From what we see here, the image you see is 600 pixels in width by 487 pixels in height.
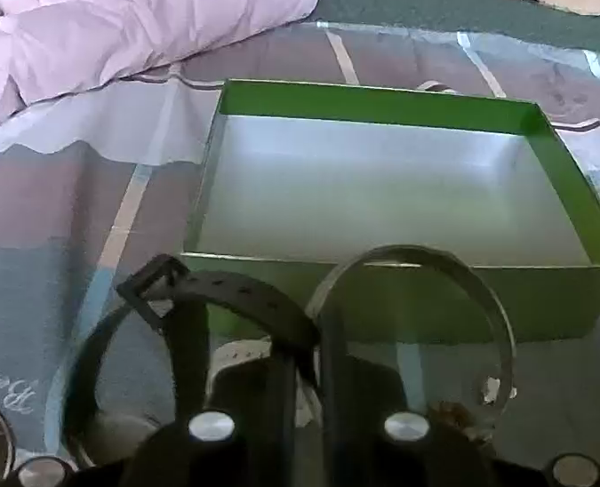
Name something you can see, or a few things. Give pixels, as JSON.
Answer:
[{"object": "thin metal bangle", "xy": [420, 320]}, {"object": "black watch strap", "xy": [262, 305]}]

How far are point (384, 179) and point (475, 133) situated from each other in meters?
0.093

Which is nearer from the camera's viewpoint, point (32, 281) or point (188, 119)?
point (32, 281)

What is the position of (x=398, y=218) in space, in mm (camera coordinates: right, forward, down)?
(78, 426, -19)

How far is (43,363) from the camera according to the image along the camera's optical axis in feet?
0.986

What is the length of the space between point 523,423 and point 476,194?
0.720ft

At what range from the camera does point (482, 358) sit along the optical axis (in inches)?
13.14

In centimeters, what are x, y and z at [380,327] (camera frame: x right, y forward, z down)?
(4.9, 32.8, 5.1)

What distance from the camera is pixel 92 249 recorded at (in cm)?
37.7

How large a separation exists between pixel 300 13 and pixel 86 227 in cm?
43.8

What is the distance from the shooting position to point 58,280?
34.2 cm

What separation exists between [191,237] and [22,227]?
0.538ft

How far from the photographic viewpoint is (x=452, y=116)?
1.475ft

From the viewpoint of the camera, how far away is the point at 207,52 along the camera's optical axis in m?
0.615

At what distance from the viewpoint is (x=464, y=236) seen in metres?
0.416

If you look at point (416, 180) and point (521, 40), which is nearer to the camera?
point (416, 180)

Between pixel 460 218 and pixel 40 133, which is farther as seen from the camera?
pixel 40 133

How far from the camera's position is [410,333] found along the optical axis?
13.14 inches
